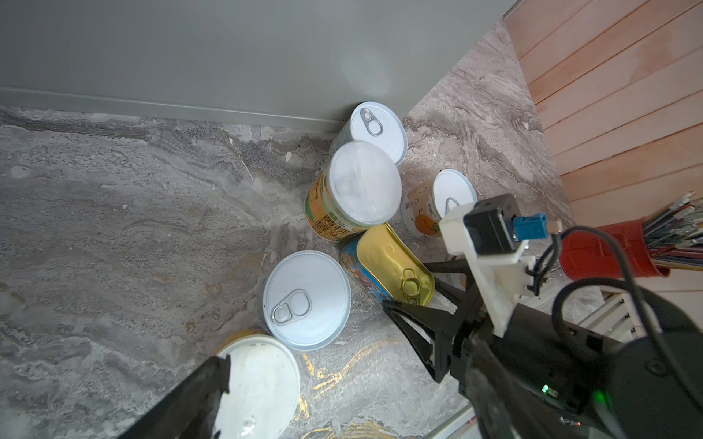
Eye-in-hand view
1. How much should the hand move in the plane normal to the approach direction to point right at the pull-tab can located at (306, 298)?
3.0 centimetres left, 5.4 centimetres down
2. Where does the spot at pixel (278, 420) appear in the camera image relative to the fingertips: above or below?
below
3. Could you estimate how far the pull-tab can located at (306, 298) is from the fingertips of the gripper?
11.5 centimetres
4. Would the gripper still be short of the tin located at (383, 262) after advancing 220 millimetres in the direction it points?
no
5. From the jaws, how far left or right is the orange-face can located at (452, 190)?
13.9 centimetres right
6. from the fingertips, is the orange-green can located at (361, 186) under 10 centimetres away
no
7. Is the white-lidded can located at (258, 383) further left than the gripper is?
yes
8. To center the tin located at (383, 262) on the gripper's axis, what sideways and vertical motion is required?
4.3 centimetres right, 5.5 centimetres down
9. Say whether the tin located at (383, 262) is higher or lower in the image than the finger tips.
higher
